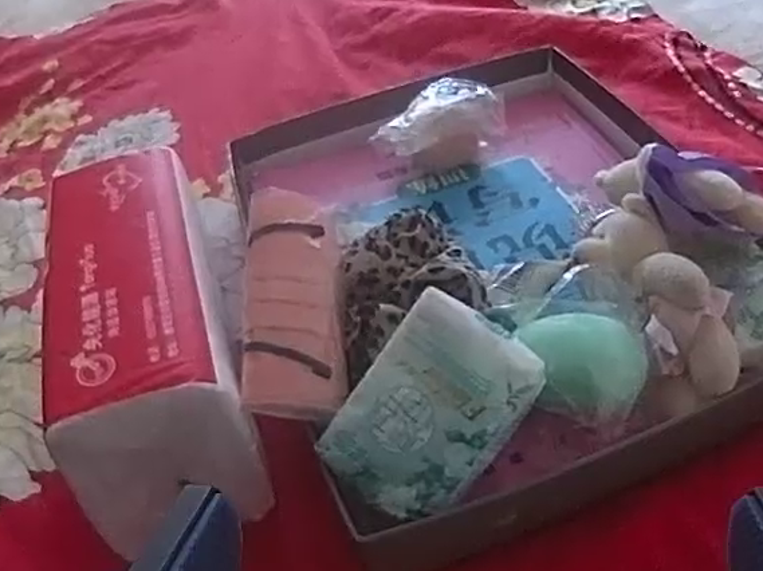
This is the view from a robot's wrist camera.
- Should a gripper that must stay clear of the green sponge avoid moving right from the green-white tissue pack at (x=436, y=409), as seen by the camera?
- Yes
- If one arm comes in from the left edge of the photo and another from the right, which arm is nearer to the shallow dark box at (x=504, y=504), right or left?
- Right
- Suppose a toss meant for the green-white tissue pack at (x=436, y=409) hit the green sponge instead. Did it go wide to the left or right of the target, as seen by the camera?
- Right
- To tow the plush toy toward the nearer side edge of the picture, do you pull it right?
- Yes
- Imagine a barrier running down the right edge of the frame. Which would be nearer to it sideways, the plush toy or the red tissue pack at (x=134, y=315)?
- The plush toy
